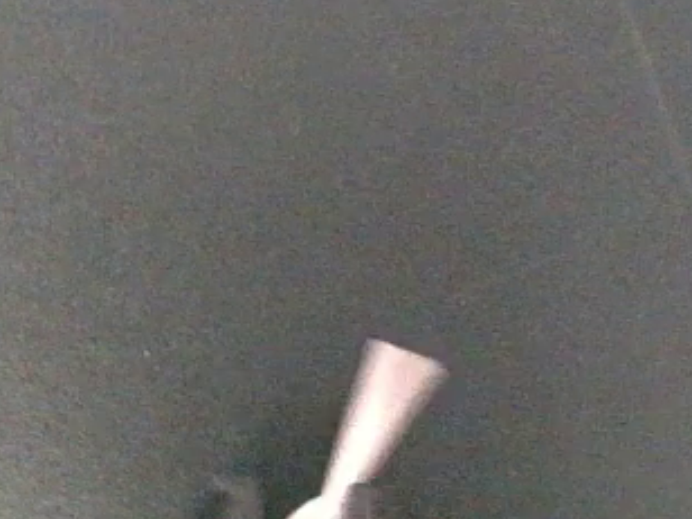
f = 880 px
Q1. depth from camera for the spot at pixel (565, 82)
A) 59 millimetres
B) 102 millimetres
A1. B)

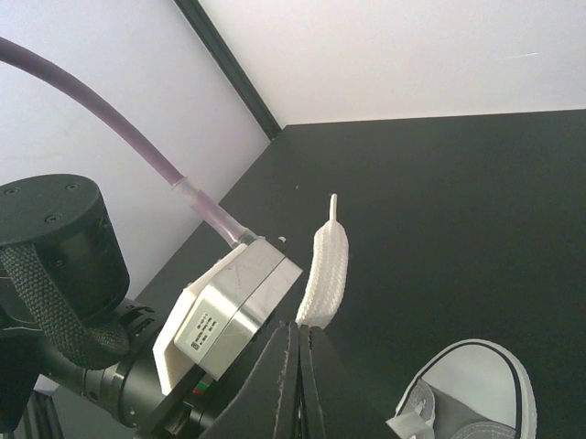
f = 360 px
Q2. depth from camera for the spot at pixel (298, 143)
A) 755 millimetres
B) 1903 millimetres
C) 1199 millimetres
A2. A)

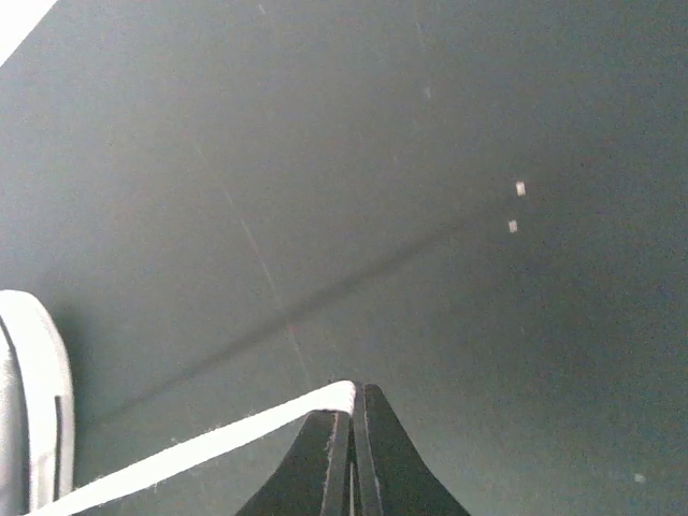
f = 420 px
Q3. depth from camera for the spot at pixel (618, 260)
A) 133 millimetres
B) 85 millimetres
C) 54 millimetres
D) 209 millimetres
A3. A)

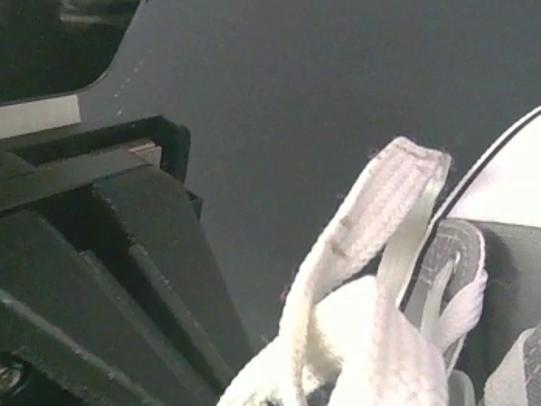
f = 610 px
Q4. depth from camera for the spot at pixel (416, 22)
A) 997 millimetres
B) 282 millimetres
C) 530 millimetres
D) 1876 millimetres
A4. B)

